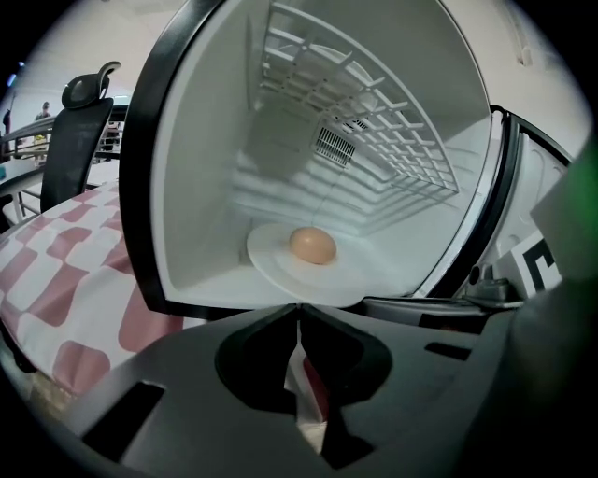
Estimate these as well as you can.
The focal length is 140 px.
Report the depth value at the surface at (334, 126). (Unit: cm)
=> 21.1 cm.
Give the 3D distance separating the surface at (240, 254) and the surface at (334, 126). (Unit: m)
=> 0.261 m.
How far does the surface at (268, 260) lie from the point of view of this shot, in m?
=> 0.143 m.
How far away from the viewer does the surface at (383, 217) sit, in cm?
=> 32.2 cm.
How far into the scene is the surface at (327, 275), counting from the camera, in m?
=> 0.150 m.
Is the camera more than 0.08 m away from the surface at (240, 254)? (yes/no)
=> Yes.
